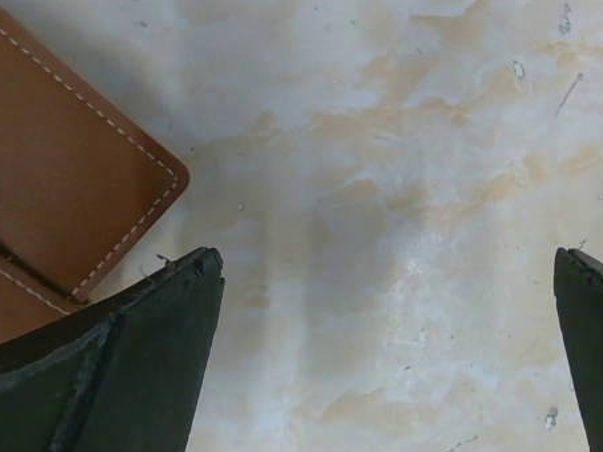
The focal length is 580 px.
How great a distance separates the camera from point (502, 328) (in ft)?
0.652

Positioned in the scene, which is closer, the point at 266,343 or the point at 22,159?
the point at 22,159

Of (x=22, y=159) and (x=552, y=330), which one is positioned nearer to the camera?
(x=22, y=159)

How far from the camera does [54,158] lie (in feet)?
0.474

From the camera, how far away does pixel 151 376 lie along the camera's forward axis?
11.3 centimetres

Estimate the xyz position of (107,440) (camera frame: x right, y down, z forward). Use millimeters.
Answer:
(-30, 33, 97)

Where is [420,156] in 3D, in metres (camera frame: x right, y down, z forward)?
(0.039, -0.022, 0.183)

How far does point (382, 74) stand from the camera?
17.6cm

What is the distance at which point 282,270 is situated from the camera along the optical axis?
0.592ft

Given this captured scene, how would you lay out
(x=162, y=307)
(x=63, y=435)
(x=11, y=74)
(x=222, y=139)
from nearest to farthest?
(x=63, y=435), (x=162, y=307), (x=11, y=74), (x=222, y=139)

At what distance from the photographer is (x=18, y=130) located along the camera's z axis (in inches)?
5.60

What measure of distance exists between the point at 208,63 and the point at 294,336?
86 mm

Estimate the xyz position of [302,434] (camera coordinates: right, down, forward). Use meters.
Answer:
(0.001, 0.066, 0.190)

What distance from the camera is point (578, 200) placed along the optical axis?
19.6 cm

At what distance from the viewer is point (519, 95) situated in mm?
186

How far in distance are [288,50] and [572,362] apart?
115mm

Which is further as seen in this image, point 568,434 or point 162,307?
point 568,434

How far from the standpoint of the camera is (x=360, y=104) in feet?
0.579

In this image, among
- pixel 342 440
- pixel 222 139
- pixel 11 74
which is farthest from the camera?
pixel 342 440

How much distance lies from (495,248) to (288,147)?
0.261 ft

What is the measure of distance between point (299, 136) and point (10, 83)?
7.5 centimetres

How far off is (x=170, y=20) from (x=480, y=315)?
136 mm
